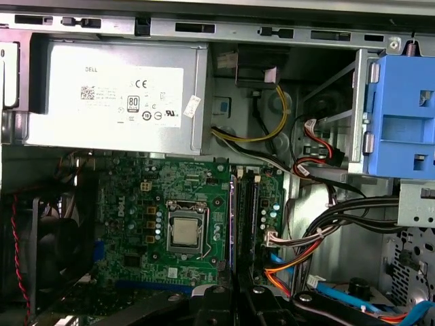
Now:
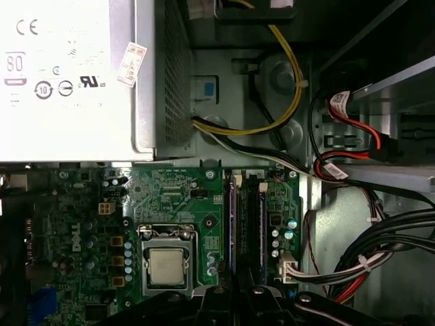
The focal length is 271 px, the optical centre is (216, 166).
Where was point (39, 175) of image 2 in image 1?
[98, 160]
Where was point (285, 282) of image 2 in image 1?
[268, 245]
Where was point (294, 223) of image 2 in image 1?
[278, 206]
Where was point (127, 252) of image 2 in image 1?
[158, 219]
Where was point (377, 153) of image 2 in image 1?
[330, 161]
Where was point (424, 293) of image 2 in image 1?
[369, 265]
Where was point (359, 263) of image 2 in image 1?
[317, 232]
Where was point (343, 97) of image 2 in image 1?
[312, 123]
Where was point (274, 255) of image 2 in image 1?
[261, 227]
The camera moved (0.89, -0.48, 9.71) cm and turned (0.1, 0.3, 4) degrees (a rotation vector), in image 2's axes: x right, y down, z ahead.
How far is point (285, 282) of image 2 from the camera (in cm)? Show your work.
In image 1: (268, 245)
Lens distortion: small
Without the rotation = (268, 245) rotated by (-0.1, -0.3, -4) degrees = (272, 242)
Disparity in y = 242 - 282 = -40 px
Pixels from centre = 242 - 166 = 76 px
Depth = (focal length * move down - pixels from centre * move ahead) / disparity = (271 * (-0.48) - 76 * 9.71) / (-40) = (-130.08 - 737.96) / (-40) = -868.04 / (-40) = 21.7 cm
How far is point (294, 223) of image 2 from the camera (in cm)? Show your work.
In image 1: (278, 206)
Lens distortion: small
Without the rotation = (278, 206) rotated by (-0.1, -0.3, -4) degrees = (279, 202)
Disparity in y = 202 - 223 = -21 px
Pixels from centre = 202 - 166 = 36 px
Depth = (focal length * move down - pixels from centre * move ahead) / disparity = (271 * (-0.48) - 36 * 9.71) / (-21) = (-130.08 - 349.56) / (-21) = -479.64 / (-21) = 22.8 cm
